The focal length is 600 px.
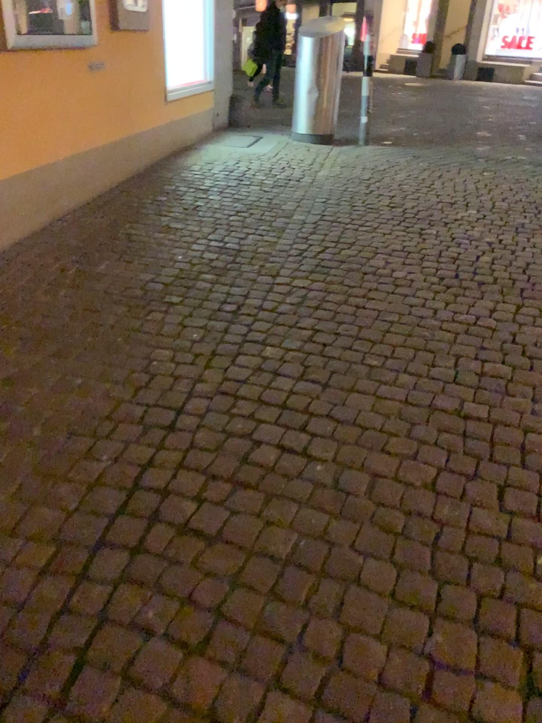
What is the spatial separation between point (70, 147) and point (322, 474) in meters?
3.12

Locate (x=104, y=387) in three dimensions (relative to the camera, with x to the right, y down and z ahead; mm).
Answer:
(-639, 128, 2309)

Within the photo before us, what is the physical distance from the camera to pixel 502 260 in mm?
3611

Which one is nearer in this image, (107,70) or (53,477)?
(53,477)

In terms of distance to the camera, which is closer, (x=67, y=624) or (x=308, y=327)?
(x=67, y=624)

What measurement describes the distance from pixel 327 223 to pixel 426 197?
1108mm

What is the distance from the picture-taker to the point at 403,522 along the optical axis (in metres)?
1.71

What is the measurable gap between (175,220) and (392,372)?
2.28 meters

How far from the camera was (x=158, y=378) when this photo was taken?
2.38 metres

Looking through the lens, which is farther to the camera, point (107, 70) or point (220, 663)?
point (107, 70)

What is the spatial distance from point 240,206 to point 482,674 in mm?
3750

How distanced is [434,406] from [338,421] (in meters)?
0.38

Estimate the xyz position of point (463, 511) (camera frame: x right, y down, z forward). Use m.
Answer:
(0.56, 0.46, 1.75)

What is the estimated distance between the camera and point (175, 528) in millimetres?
1691

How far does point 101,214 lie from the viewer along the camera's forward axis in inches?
161

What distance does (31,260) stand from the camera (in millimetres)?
3381

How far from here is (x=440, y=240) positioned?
3.95 m

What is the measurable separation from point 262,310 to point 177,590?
5.49ft

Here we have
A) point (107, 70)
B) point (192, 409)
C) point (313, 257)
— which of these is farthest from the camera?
point (107, 70)

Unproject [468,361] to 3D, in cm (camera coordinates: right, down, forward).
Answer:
(83, 3, 251)

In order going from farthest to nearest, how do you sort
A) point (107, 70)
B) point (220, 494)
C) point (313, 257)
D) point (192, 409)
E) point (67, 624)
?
point (107, 70)
point (313, 257)
point (192, 409)
point (220, 494)
point (67, 624)

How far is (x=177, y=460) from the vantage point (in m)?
1.96

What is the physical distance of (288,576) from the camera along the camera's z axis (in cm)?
154
